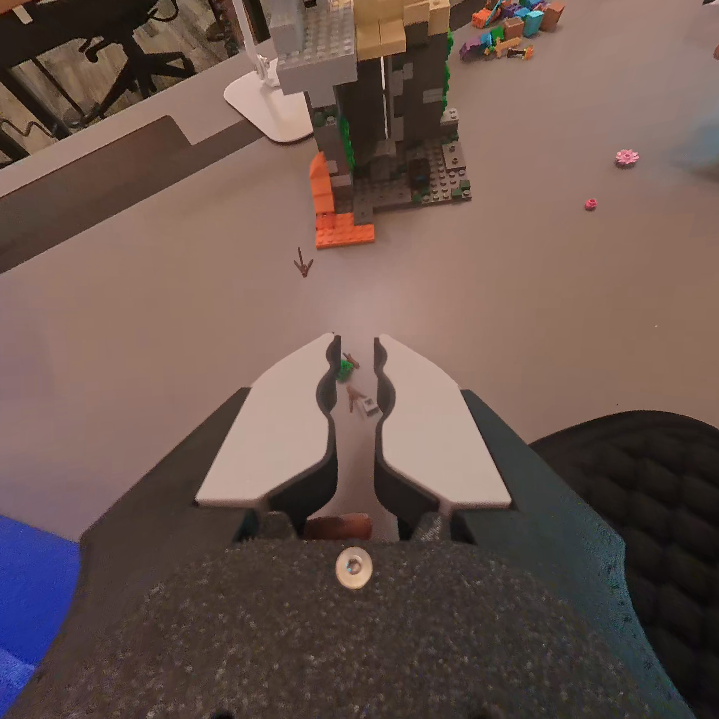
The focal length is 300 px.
Prompt: Is point (x=637, y=179) nearer the camera than point (x=164, y=154), or is it the reverse?
A. point (x=637, y=179)
B. point (x=164, y=154)
Response: A

Prompt: How far away does point (x=573, y=298) sit from the point where this was shot?
A. 5.0 centimetres
B. 10.0 centimetres
C. 20.0 centimetres
Response: C

Prompt: From where this photo was taken, how far away is point (x=41, y=530)?
A. 18.7 centimetres
B. 5.9 centimetres
C. 8.6 centimetres
D. 12.7 centimetres
Response: A

Prompt: Compared to point (x=4, y=674), how much farther from the lens is point (x=687, y=340)?
A. 6.7 centimetres
B. 10.4 centimetres
Response: B

Prompt: Calculate the distance from point (x=573, y=298) to point (x=41, y=530).
A. 63.4 centimetres
B. 37.0 centimetres
Response: B

Prompt: How far apart, point to point, are point (x=164, y=154) and point (x=637, y=179)?
A. 31.0 centimetres
B. 66.4 centimetres
C. 21.2 centimetres
D. 45.4 centimetres
Response: D

